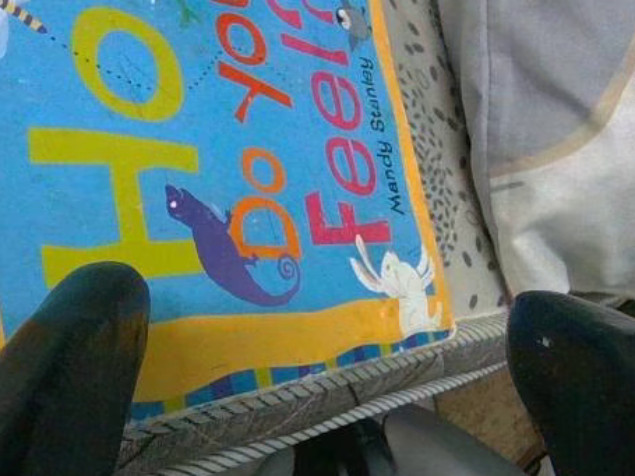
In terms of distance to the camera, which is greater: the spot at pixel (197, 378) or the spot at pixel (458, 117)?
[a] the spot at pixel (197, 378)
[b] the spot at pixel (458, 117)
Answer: [b] the spot at pixel (458, 117)
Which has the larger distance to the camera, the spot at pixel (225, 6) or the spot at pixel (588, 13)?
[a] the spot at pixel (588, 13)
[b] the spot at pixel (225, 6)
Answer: [a] the spot at pixel (588, 13)
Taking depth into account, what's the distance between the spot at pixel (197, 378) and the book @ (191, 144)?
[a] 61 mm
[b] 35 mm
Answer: [a] 61 mm
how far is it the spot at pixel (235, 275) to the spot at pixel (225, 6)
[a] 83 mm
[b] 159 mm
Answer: [a] 83 mm
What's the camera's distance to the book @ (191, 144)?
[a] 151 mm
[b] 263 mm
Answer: [a] 151 mm
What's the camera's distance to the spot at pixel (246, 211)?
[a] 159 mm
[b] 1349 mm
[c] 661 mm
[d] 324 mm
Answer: [a] 159 mm
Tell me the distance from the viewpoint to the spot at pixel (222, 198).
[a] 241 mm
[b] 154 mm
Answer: [b] 154 mm
